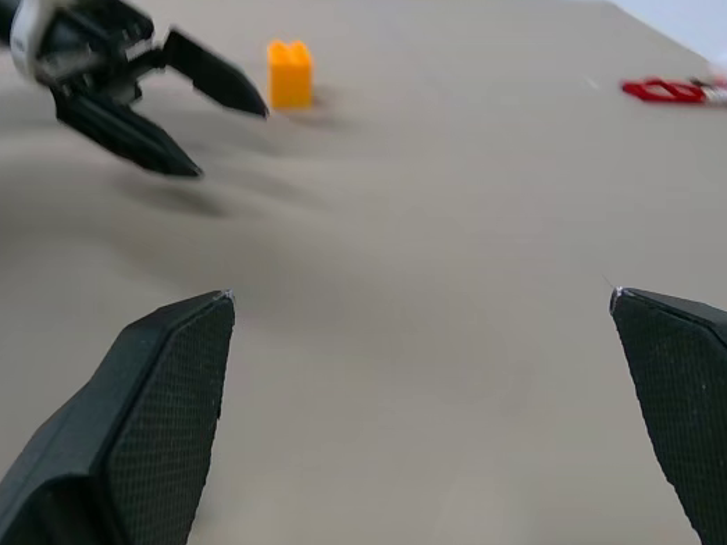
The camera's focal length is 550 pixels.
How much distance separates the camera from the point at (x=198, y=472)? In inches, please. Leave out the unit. 3.2
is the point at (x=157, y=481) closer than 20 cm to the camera yep
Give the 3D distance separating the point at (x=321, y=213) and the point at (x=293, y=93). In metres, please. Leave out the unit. 0.136
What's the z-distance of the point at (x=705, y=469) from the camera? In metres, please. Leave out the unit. 0.075
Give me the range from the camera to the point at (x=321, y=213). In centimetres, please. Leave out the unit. 33.4
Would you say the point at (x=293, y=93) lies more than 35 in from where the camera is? nope
